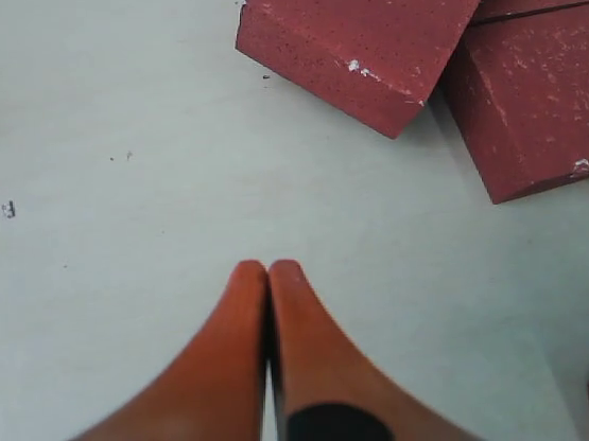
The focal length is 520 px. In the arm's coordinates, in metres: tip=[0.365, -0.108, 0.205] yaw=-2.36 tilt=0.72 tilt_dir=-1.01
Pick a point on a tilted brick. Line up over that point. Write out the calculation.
Tilted brick: pixel (369, 17)
Where the gripper would land: (196, 330)
Offset right in the picture ~ 0.089 m
Offset up in the picture ~ 0.176 m
Picture right, in the arm's axes = (cos(yaw), sin(yaw)) = (cos(-2.36), sin(-2.36)) = (-0.710, -0.704)
Picture up, in the arm's axes = (-sin(yaw), cos(yaw)) = (0.704, -0.710)
Move = offset right * picture right + offset up * picture up = 0.089 * (-0.710, -0.704) + 0.176 * (0.704, -0.710) = (0.061, -0.188) m
Target = tip + move = (0.365, -0.108) + (0.061, -0.188) = (0.426, -0.296) m
Length of the move = sqrt(0.061**2 + (-0.188)**2) = 0.198 m
Lined up to begin with (within 0.02 m)? 0.198 >= 0.02, so no
